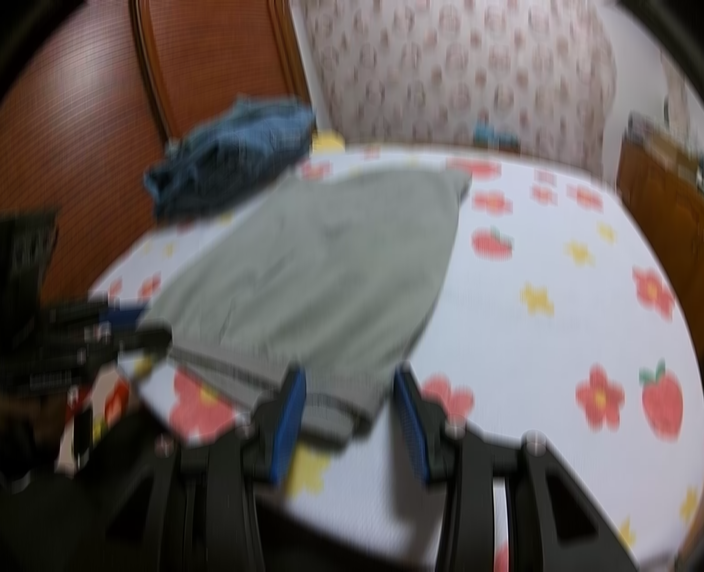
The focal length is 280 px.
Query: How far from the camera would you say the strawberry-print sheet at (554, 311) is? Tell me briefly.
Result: The estimated depth of the strawberry-print sheet at (554, 311) from the camera is 142 mm.
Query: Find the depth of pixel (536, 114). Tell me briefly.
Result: The distance between the lens and pixel (536, 114) is 1341 mm.
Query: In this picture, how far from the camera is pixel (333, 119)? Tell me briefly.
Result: The z-distance from the camera to pixel (333, 119) is 2068 mm.
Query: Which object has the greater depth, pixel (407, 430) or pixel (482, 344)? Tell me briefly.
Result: Seen from the camera, of pixel (407, 430) and pixel (482, 344) the further one is pixel (482, 344).
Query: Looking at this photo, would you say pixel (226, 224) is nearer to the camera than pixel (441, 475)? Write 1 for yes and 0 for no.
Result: 0
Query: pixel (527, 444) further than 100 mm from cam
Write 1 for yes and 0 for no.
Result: 0
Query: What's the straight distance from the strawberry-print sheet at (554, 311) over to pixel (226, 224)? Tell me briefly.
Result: The estimated distance from pixel (226, 224) to the strawberry-print sheet at (554, 311) is 342 mm.
